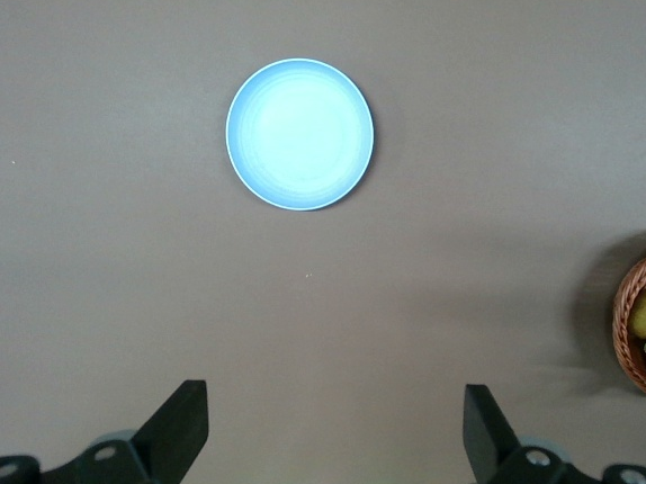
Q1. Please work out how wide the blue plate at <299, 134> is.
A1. 200 millimetres

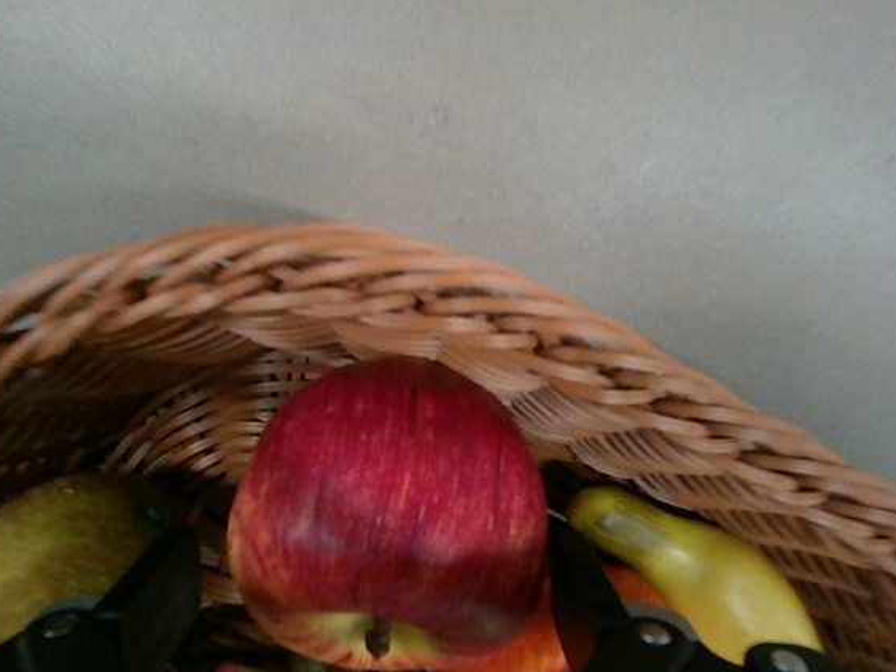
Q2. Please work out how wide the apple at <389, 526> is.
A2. 64 millimetres

